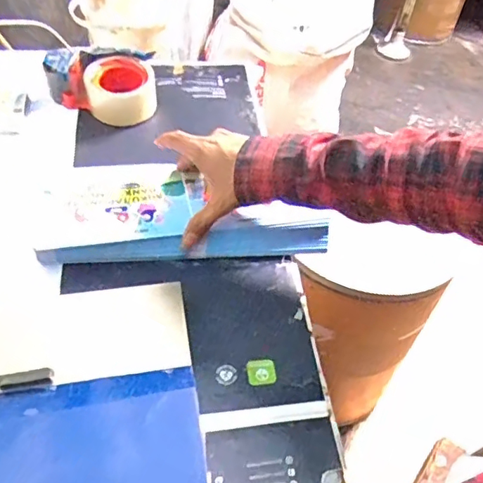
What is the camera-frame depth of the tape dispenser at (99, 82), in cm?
69.7
